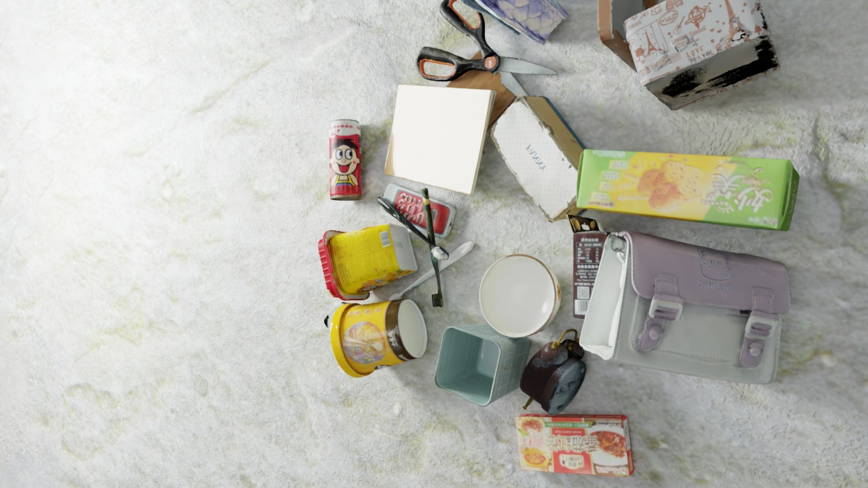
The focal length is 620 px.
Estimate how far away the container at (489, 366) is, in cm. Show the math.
Edges: (439, 349), (521, 376)
Actual size parallel to the image plane ~ 12.0 cm
Apparent size = sqrt((521 - 439)**2 + (376 - 349)**2) = 86 px
Distance = focal length * actual size / apparent size = 620 * 12.0 / 86 = 86.5 cm
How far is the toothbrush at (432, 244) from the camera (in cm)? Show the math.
Edges: (425, 187), (437, 306)
Actual size parallel to the image plane ~ 18.5 cm
Apparent size = sqrt((437 - 425)**2 + (306 - 187)**2) = 120 px
Distance = focal length * actual size / apparent size = 620 * 18.5 / 120 = 95.6 cm
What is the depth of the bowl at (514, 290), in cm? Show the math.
Edges: (519, 253), (519, 337)
Actual size parallel to the image plane ~ 11.7 cm
Apparent size = 337 - 253 = 84 px
Distance = focal length * actual size / apparent size = 620 * 11.7 / 84 = 86.4 cm
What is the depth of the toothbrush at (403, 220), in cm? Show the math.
Edges: (376, 199), (446, 259)
Actual size parallel to the image plane ~ 14.3 cm
Apparent size = sqrt((446 - 376)**2 + (259 - 199)**2) = 92 px
Distance = focal length * actual size / apparent size = 620 * 14.3 / 92 = 96.4 cm
